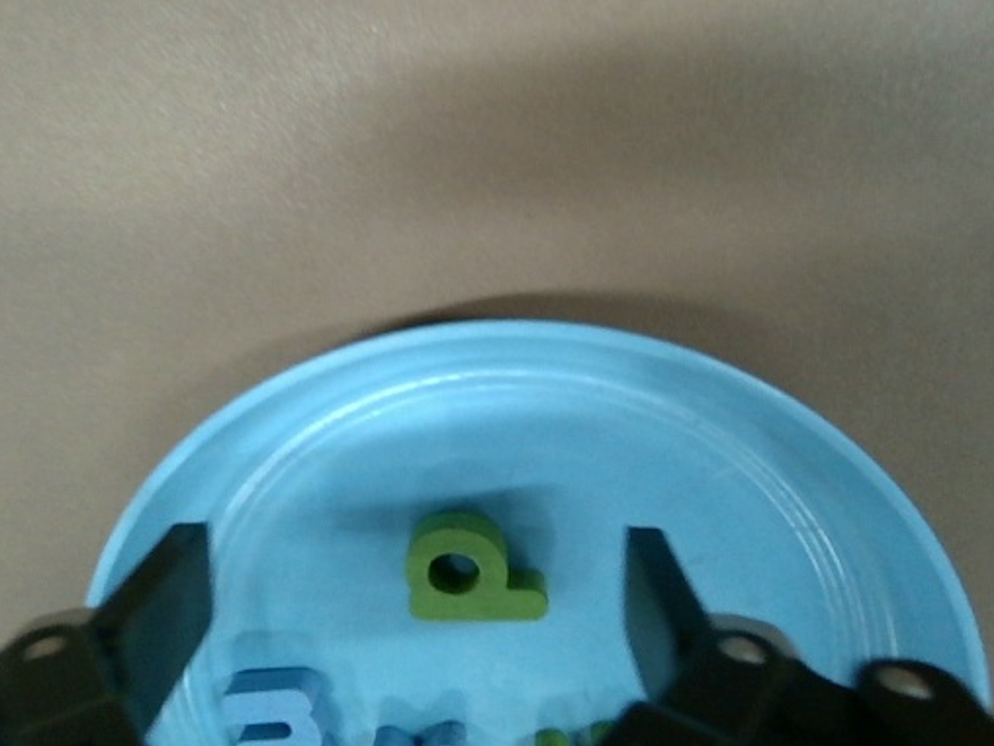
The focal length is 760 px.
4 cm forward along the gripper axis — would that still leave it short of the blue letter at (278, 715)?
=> No.
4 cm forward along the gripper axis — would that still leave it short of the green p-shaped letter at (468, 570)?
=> No.
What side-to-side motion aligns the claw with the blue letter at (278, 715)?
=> Left 0.036 m.
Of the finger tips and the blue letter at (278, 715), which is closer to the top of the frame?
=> The finger tips.
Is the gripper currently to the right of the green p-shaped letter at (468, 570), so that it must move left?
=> No.
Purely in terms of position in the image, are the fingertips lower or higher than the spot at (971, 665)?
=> Higher.
